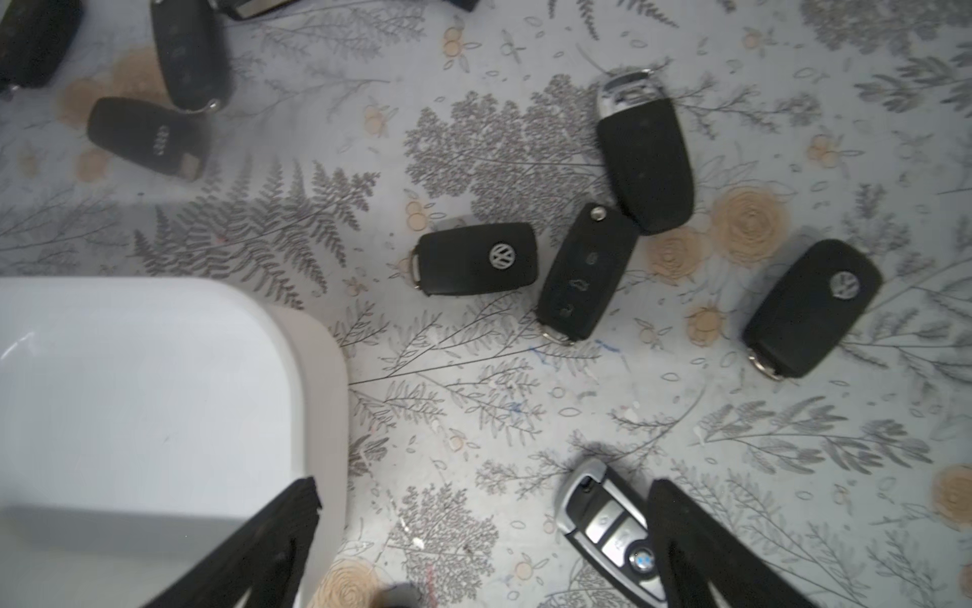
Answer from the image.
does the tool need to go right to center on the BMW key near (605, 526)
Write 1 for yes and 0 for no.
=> 1
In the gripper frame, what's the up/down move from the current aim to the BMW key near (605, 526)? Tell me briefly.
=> 7.8 cm down in the tool frame.
